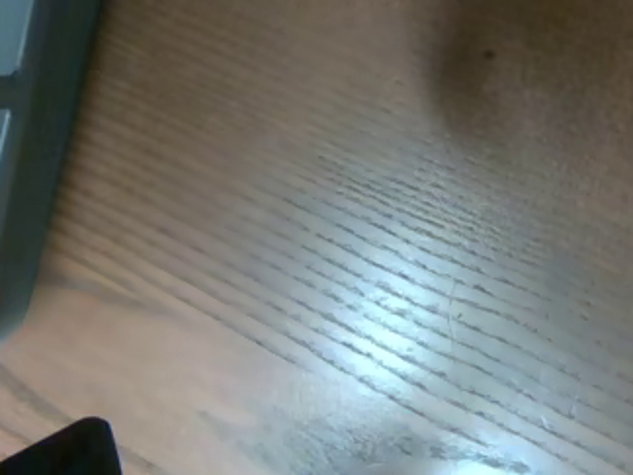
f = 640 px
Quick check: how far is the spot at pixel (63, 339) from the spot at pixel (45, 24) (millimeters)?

127 millimeters

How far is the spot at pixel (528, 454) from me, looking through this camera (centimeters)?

21.5 centimeters

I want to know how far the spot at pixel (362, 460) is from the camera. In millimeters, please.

237 millimeters

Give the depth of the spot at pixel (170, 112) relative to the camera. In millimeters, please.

229 millimeters

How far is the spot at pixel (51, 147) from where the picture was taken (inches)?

9.1 inches

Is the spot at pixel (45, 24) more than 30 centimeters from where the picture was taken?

no

